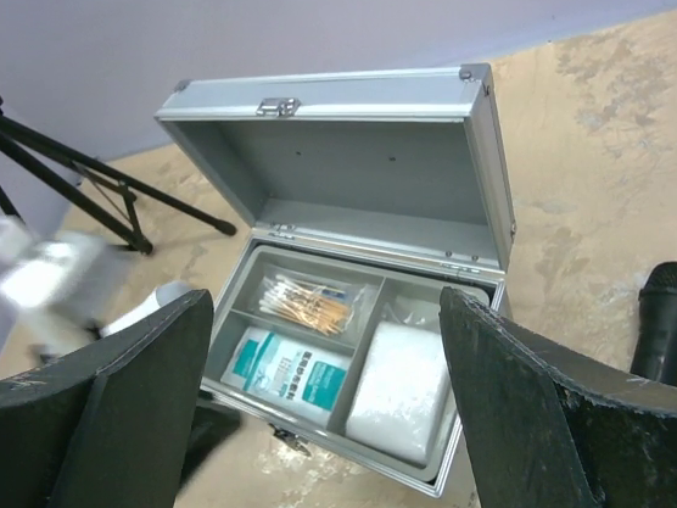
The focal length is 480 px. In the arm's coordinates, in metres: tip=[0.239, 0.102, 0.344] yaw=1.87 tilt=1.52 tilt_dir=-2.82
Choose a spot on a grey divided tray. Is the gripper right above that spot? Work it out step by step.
Grey divided tray: pixel (386, 286)
Where the gripper would land: (495, 484)
Error right in the image ≈ -0.046 m
Error up in the image ≈ 0.139 m
Image right, in the arm's axes = (cos(yaw), sin(yaw)) = (cos(1.87), sin(1.87)) = (-0.295, 0.956)
Image up, in the arm's axes = (-sin(yaw), cos(yaw)) = (-0.956, -0.295)
Move = error right × image right + error up × image up = -0.046 × (-0.295, 0.956) + 0.139 × (-0.956, -0.295) = (-0.119, -0.085) m
Goal = tip + move = (0.239, 0.102) + (-0.119, -0.085) = (0.120, 0.017) m
Distance to move = √((-0.119)² + (-0.085)²) = 0.146 m
Lined up (within 0.02 m)? 0.146 ≥ 0.02, so no
